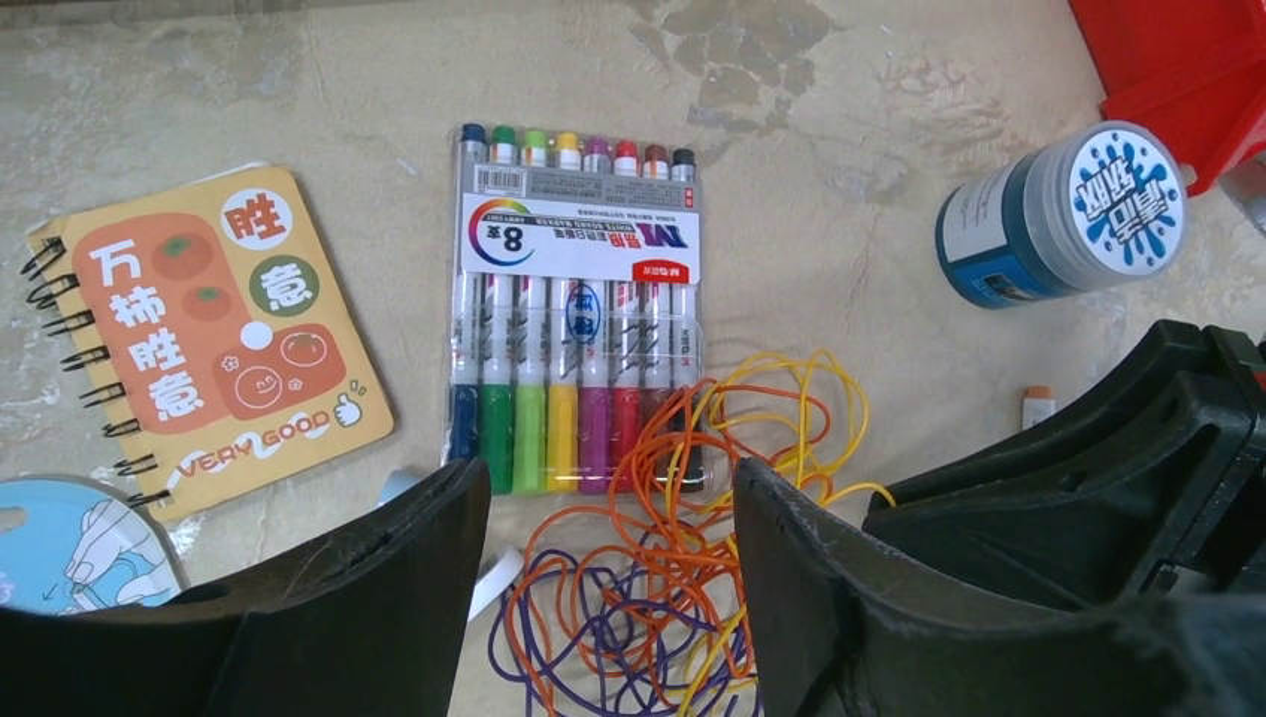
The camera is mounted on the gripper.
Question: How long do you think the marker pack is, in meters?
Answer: 0.140 m

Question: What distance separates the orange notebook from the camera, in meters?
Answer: 0.213 m

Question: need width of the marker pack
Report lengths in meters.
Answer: 0.095 m

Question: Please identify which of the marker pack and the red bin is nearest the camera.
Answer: The marker pack

